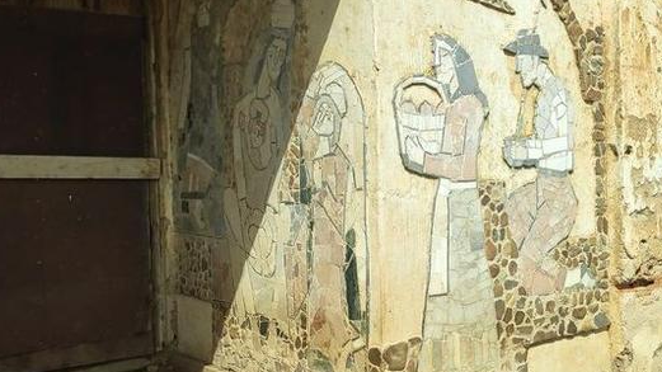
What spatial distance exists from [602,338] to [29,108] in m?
3.94

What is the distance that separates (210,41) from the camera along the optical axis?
5427 millimetres

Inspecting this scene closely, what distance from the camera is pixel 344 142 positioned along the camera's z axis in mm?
4356

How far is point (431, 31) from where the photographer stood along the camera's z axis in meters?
4.40

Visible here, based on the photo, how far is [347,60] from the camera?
170 inches

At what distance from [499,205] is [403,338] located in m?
0.99

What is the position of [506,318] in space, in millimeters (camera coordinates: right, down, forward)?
(994, 748, 4742)

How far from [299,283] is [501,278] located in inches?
44.7

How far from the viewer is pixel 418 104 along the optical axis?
433cm

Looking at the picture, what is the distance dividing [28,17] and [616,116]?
3819mm

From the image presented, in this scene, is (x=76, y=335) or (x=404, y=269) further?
(x=76, y=335)

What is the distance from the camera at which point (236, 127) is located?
5.20 metres

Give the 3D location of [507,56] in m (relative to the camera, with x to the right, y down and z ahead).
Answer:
(1.02, -0.75, 4.80)

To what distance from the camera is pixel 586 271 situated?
5.22 m

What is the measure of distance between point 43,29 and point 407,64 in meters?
2.59

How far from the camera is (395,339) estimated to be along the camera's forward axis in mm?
4240

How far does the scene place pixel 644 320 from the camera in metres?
5.44

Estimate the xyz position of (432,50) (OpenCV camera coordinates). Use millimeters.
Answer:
(538, -719, 4409)

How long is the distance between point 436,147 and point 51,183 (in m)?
2.62

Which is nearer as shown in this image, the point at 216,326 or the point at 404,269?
the point at 404,269
